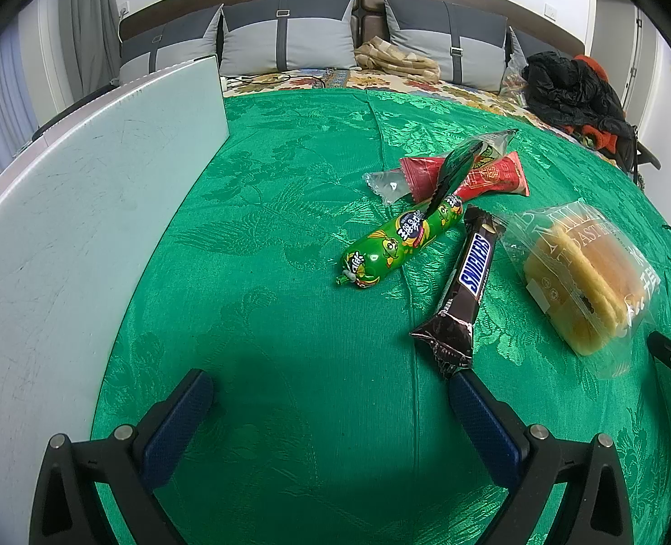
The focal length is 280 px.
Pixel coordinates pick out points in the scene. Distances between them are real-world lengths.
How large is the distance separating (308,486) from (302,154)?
0.801 feet

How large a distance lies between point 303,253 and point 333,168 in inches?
3.91

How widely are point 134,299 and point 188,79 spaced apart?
0.179 m

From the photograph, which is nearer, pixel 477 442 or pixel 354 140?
pixel 477 442

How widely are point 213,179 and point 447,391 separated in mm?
228

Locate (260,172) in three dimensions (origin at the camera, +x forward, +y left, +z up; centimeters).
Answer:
(21.8, 6.2, 8.4)

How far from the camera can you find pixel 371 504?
0.256ft

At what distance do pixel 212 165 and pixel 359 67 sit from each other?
101.6 cm

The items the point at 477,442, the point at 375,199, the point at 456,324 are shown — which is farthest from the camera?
the point at 375,199

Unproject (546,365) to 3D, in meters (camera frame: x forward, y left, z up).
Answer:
(0.112, -0.113, -0.047)

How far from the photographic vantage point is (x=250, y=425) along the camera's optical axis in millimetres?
98

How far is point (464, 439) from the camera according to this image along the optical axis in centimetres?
9.3

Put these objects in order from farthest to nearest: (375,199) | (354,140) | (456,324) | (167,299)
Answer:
(354,140)
(375,199)
(167,299)
(456,324)

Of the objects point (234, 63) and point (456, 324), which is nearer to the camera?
point (456, 324)

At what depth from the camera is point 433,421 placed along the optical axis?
99 millimetres

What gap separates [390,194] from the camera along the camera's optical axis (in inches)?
7.40

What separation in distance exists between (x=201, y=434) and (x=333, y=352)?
0.230 ft

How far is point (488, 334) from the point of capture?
0.125 m

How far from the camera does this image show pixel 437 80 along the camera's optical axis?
0.841 m

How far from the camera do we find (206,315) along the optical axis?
0.131 m

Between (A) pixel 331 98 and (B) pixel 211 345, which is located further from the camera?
(A) pixel 331 98

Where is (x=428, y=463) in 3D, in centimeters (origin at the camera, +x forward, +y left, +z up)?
(8.8, -3.8, -7.5)

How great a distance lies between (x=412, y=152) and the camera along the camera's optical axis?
0.812 feet
